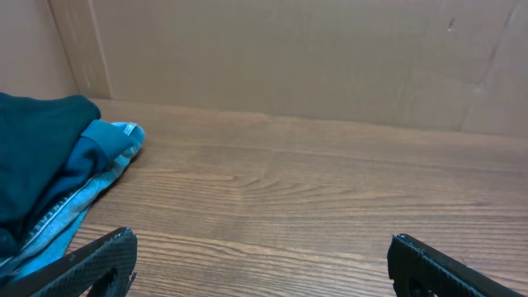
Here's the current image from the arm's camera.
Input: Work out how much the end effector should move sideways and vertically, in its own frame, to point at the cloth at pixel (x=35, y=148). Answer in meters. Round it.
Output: 0.23m left, then 0.04m down
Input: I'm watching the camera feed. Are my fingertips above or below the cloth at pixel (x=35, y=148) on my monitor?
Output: Below
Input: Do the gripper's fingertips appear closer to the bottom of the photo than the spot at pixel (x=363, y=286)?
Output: No
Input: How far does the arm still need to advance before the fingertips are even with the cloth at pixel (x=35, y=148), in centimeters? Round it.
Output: About 17cm
